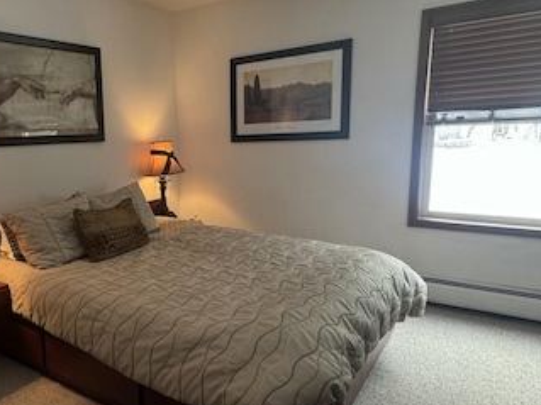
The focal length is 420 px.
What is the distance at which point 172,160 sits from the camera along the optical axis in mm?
3741

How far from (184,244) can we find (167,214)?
46.3 inches

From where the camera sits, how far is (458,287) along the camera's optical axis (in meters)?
3.44

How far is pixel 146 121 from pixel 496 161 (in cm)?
270

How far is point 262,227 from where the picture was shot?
401 cm

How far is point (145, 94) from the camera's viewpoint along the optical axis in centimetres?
373

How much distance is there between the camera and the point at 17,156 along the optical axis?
262 centimetres

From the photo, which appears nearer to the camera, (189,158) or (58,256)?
(58,256)

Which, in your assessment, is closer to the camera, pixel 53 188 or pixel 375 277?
pixel 375 277

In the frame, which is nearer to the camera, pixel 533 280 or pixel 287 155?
pixel 533 280

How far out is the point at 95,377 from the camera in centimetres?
195

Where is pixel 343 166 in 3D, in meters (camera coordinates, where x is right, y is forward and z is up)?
(0.52, 3.64, 0.28)

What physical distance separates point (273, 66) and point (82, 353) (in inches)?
110

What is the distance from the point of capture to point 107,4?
3256mm

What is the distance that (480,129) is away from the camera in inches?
130

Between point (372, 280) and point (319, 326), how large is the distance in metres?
0.64

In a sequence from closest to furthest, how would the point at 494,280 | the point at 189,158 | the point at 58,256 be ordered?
the point at 58,256 < the point at 494,280 < the point at 189,158

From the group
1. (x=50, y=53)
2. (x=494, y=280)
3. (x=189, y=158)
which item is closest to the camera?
(x=50, y=53)

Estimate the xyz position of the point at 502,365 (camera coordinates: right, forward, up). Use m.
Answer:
(1.24, 2.75, -0.93)

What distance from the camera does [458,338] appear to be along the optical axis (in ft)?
9.98

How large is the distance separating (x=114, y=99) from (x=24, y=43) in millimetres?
904

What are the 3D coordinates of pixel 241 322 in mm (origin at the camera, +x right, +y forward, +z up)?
(-132, 1674, -478)

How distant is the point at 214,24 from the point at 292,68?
0.89 meters
